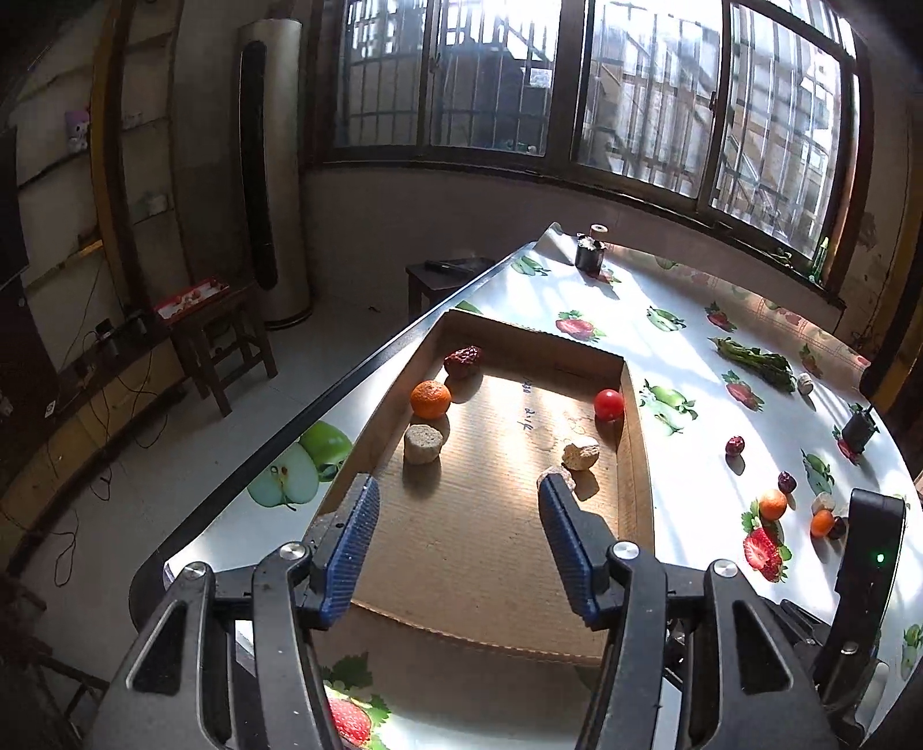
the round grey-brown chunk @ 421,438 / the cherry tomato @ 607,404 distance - 17.5 cm.
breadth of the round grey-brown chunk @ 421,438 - 2.9 cm.
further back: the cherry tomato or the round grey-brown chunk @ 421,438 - The cherry tomato.
